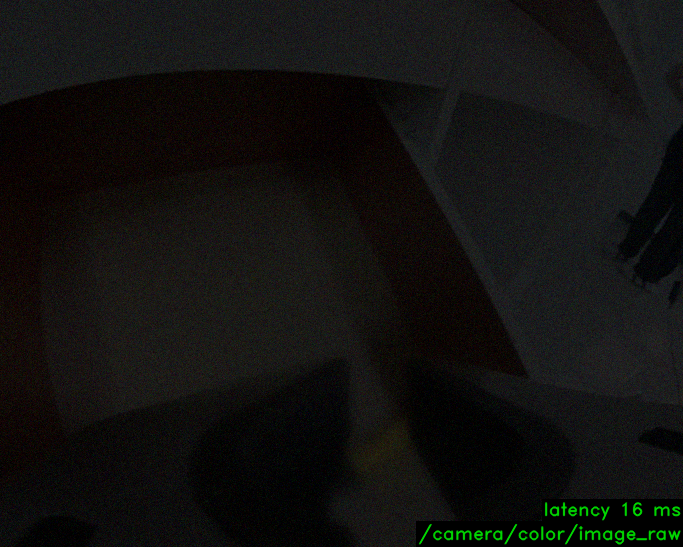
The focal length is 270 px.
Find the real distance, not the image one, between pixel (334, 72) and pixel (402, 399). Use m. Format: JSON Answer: {"estimate_m": 0.225}
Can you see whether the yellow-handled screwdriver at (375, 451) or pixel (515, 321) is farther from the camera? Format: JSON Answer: {"estimate": "yellow-handled screwdriver at (375, 451)"}
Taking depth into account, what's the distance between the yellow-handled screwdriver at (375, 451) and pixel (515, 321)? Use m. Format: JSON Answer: {"estimate_m": 0.128}
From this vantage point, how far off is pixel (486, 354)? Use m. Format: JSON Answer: {"estimate_m": 0.160}
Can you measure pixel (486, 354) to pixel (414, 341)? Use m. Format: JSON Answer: {"estimate_m": 0.070}
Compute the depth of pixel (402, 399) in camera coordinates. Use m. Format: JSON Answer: {"estimate_m": 0.207}
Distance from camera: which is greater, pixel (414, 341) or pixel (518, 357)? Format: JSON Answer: {"estimate": "pixel (414, 341)"}
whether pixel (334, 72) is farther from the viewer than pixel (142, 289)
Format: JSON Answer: {"estimate": false}
